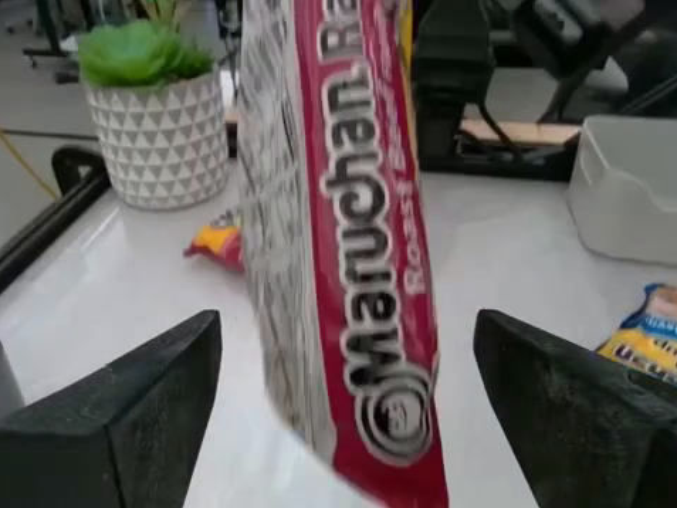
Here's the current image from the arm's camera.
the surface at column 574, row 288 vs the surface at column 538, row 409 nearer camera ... The surface at column 538, row 409.
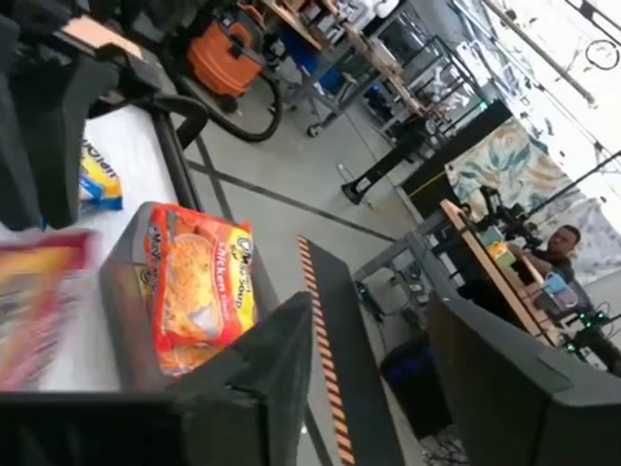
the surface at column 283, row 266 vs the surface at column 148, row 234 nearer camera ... The surface at column 148, row 234.
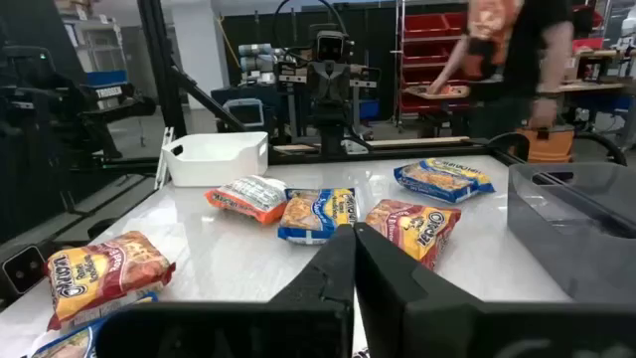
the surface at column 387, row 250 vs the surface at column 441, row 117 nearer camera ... The surface at column 387, row 250.
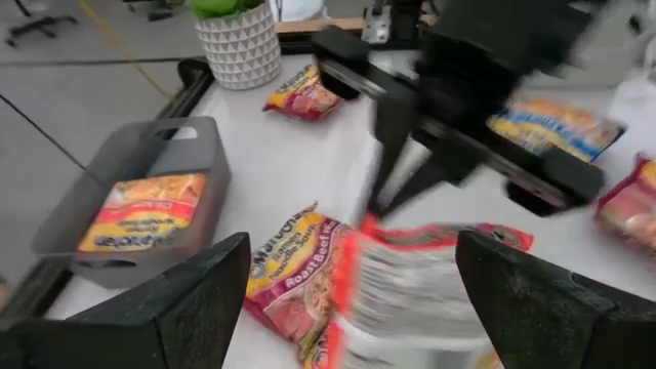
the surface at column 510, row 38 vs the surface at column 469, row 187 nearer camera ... The surface at column 510, row 38.
